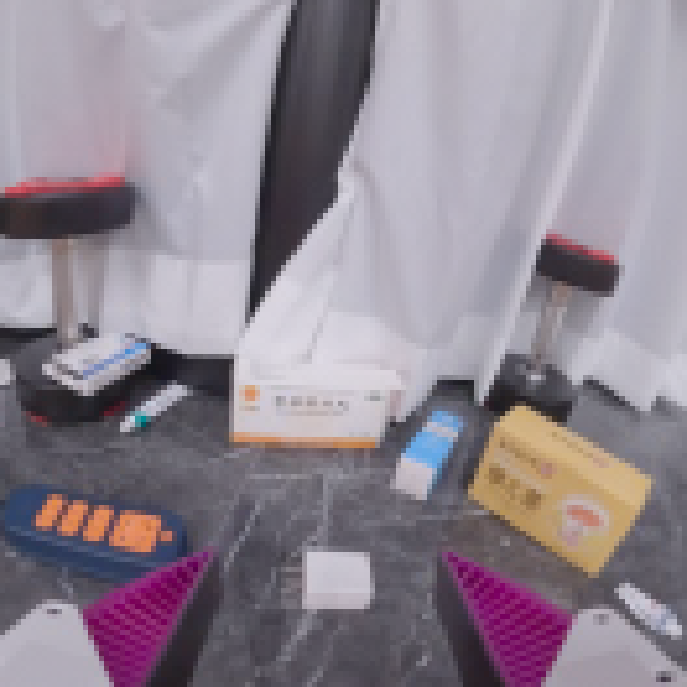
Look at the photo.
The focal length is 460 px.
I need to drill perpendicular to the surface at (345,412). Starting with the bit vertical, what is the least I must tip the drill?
around 88 degrees
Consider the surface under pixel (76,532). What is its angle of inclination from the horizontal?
around 5 degrees
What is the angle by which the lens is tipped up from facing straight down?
around 67 degrees
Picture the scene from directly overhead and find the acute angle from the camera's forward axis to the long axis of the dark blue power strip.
around 82 degrees
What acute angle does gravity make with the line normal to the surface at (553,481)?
around 89 degrees
